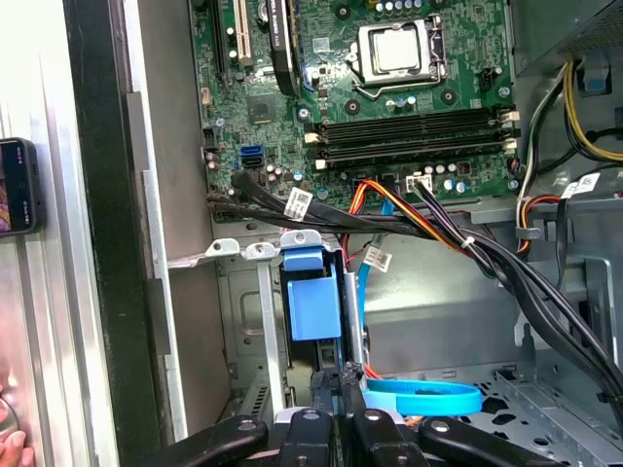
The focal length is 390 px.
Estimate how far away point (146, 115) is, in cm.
15.6
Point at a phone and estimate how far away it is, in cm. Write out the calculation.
Pixel: (20, 201)
Edges: (20, 139), (20, 233)
Span in the image = 233 − 139 = 94 px
True span ≈ 7.8 cm
Distance = focal length × true span / span in the image = 390 × 7.8 / 94 = 32.4 cm
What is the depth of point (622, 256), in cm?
20.6
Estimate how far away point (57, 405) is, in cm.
33.7
